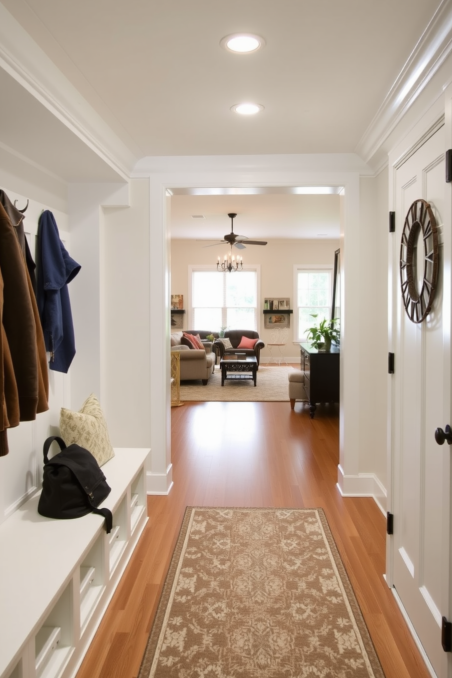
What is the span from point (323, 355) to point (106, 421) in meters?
3.01

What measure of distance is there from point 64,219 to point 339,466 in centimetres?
267

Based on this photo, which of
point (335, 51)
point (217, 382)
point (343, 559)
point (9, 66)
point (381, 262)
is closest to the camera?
point (9, 66)

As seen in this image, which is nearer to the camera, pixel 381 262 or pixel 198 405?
pixel 381 262

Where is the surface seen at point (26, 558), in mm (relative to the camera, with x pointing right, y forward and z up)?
(-736, 1790, -809)

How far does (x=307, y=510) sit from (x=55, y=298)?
2.13m

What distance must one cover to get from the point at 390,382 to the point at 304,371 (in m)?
3.95

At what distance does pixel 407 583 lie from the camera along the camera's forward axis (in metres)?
2.14

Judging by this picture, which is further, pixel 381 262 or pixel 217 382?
pixel 217 382

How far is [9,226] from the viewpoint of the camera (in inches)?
70.3

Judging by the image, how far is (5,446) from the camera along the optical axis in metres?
1.72

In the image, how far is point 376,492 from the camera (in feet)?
11.3

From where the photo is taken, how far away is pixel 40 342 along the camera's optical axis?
2.15 m

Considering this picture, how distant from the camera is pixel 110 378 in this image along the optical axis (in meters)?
3.52

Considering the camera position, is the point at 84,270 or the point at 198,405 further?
the point at 198,405

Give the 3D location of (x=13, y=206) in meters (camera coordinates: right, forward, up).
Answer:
(-0.90, 2.07, 0.56)

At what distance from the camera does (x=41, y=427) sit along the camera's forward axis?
2639 millimetres

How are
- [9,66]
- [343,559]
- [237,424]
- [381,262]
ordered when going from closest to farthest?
[9,66]
[343,559]
[381,262]
[237,424]

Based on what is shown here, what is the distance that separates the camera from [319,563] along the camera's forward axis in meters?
2.59

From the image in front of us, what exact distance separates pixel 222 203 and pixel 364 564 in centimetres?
500

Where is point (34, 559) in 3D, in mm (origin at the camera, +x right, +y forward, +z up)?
(-703, 1778, -809)

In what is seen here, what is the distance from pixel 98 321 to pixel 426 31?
8.12ft

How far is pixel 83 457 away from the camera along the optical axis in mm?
2317
